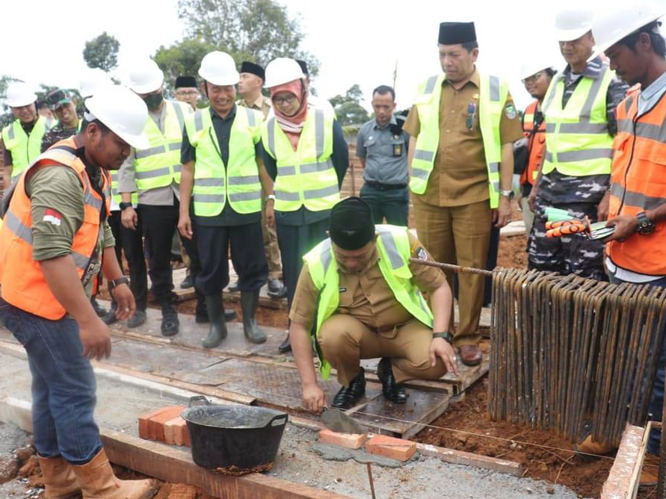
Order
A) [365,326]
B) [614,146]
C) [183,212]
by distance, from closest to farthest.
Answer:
[614,146]
[365,326]
[183,212]

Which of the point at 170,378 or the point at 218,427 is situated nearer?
the point at 218,427

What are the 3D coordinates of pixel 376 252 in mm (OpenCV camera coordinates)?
(248, 19, 3928)

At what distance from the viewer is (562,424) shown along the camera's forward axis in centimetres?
306

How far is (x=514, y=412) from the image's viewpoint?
322cm

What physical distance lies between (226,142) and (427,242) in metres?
1.73

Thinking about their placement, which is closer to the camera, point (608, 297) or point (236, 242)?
point (608, 297)

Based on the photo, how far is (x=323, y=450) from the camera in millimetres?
3509

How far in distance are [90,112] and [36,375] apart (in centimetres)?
124

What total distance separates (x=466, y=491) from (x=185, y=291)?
15.4 ft

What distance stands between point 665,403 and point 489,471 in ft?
3.25

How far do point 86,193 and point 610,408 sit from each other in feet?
7.95

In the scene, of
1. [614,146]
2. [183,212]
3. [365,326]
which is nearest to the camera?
[614,146]

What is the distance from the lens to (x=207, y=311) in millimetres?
5981

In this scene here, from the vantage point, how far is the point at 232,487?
3168 mm

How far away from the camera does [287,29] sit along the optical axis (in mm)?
37623

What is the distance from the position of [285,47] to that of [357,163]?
985 inches

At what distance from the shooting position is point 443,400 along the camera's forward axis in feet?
13.7

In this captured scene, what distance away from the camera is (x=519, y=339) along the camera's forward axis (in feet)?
10.3

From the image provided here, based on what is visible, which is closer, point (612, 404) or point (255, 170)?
point (612, 404)

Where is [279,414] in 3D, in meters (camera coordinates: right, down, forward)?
(-0.25, 0.76, 3.17)

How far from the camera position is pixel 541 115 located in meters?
6.18

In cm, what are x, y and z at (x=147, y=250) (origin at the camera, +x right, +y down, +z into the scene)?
(-163, 1, 611)
